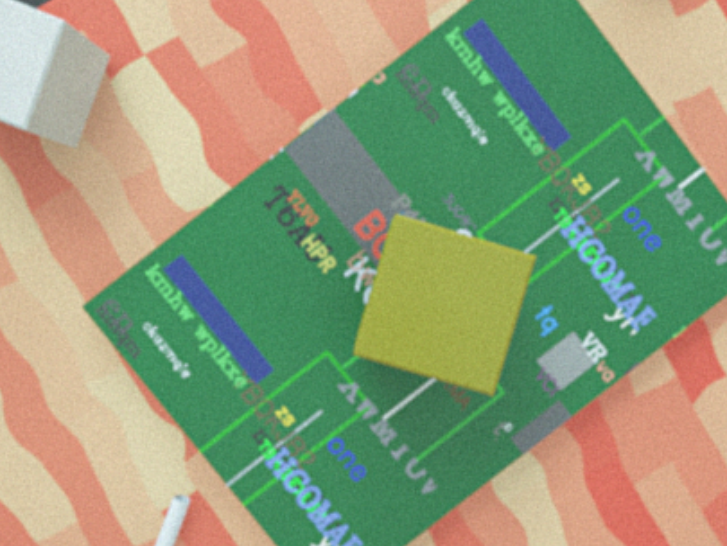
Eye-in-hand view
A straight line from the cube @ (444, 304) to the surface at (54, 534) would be 20.2 centimeters long.
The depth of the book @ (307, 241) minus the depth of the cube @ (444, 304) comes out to 5.0 centimeters.
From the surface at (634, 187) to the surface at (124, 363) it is 22.9 centimeters.
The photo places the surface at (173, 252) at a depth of 26.9 centimeters.
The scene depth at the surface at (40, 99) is 23.9 centimeters.
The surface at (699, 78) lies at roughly 27.4 centimeters from the camera.
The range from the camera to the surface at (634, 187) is 26.6 centimeters.
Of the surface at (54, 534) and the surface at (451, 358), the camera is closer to the surface at (451, 358).
